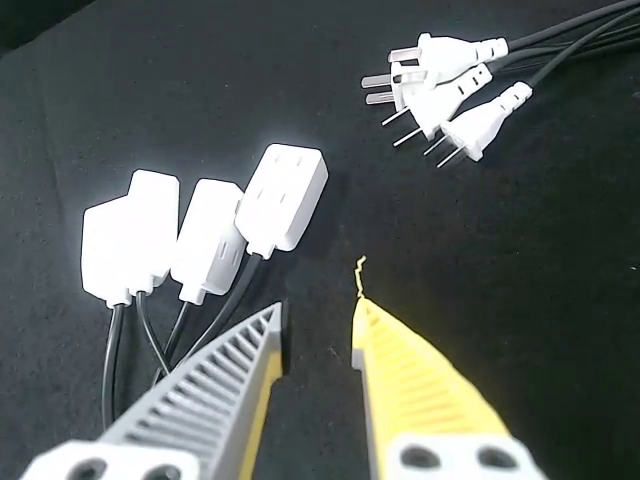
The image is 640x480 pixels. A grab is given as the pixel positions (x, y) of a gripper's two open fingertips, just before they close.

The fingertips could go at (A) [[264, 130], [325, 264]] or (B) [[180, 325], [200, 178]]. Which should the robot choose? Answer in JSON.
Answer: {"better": "B", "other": "off_balance"}

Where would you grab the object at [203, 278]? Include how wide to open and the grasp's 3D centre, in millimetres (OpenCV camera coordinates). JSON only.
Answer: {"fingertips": [[197, 176], [208, 321]], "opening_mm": 82, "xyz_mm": [-53, 4, 226]}

